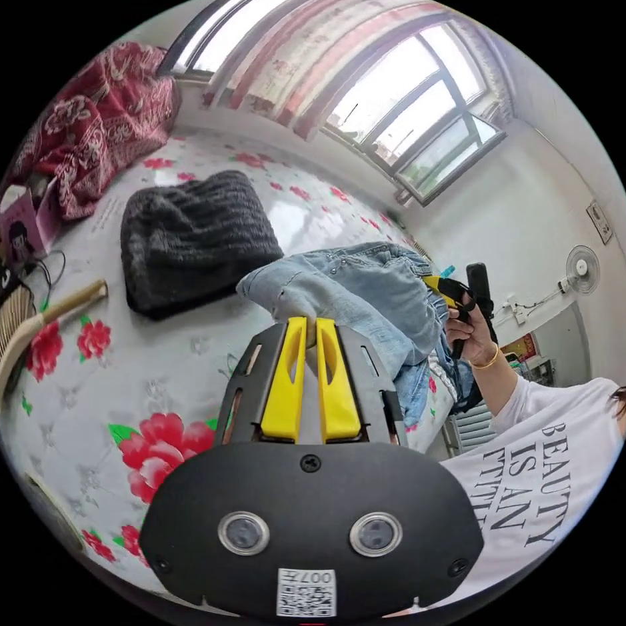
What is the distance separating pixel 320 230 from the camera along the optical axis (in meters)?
0.845

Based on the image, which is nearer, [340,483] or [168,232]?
[340,483]

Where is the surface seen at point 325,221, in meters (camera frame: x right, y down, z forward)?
(0.063, -0.485, 0.931)

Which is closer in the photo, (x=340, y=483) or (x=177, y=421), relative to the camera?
(x=340, y=483)

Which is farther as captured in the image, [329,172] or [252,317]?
[329,172]

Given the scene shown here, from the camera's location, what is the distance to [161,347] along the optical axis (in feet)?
0.920

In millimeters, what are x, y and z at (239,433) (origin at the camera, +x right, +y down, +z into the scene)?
(-27, 44, 57)

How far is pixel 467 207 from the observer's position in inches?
61.16

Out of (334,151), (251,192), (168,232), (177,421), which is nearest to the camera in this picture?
(177,421)

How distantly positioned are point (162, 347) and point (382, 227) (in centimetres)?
178.4

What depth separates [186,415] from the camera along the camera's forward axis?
0.250m

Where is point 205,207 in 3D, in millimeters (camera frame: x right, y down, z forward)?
(-222, -218, 316)

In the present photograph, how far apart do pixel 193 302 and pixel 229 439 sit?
1.277ft

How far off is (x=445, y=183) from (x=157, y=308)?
257.4 centimetres

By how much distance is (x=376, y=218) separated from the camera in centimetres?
164.0

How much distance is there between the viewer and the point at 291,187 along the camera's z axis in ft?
3.085

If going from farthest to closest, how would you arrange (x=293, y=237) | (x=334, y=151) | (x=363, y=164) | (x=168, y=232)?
(x=363, y=164)
(x=334, y=151)
(x=293, y=237)
(x=168, y=232)

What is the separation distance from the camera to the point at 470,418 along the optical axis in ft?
5.549

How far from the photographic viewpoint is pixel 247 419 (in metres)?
0.062

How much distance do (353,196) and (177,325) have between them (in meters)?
1.844

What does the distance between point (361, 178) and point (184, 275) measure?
2.029 m

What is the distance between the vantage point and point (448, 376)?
0.837m

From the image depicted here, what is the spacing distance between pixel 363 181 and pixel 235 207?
1914 millimetres
